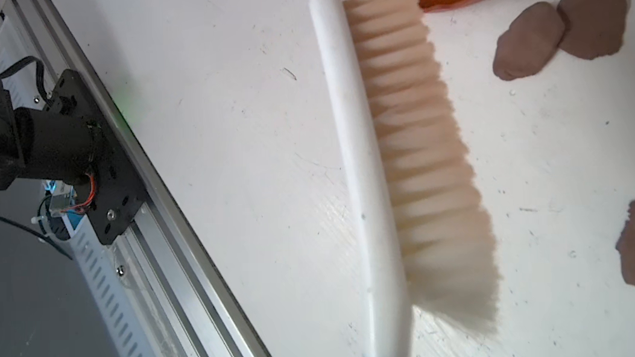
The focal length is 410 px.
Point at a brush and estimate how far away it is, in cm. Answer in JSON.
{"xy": [415, 200], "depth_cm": 8.8}
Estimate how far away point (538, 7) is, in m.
0.247
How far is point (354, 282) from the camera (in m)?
0.286
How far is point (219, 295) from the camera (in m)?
0.342
